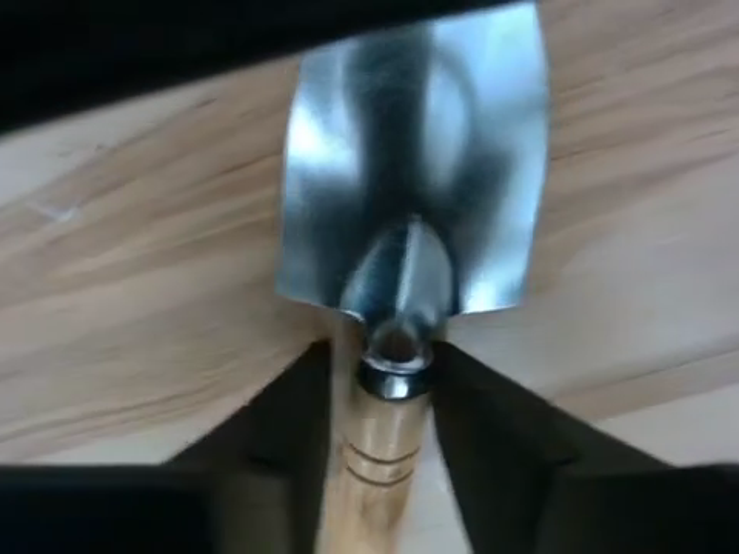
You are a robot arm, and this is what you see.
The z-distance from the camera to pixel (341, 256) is 9.6 cm.
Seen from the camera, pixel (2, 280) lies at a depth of 9.6 cm.
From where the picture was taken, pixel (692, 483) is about 3.9 cm away.
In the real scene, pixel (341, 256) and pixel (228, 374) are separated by 4.5 cm, point to point.
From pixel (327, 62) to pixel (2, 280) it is 7.7 cm.
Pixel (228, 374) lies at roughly 11.7 cm from the camera.
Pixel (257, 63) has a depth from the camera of 8.6 cm.
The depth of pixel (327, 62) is 8.5 cm.
